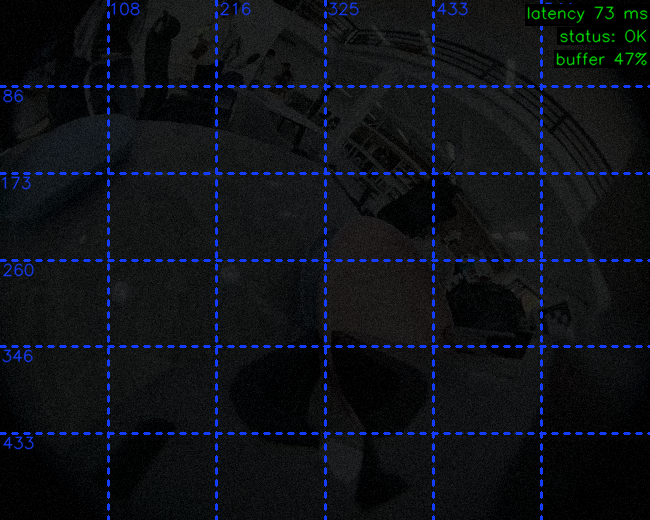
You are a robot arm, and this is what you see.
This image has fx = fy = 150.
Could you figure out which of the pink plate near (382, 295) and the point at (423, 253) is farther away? I think the point at (423, 253).
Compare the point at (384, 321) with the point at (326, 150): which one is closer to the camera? The point at (384, 321), by the look of it.
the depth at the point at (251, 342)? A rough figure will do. Close to 0.12 m.
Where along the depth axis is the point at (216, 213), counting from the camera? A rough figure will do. The camera is 0.16 m from the point at (216, 213).
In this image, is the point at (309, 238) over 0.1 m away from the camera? Yes
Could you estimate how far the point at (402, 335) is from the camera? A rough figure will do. About 0.15 m from the camera.
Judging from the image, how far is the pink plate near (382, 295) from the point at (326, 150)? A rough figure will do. About 3.59 m, straight-line.
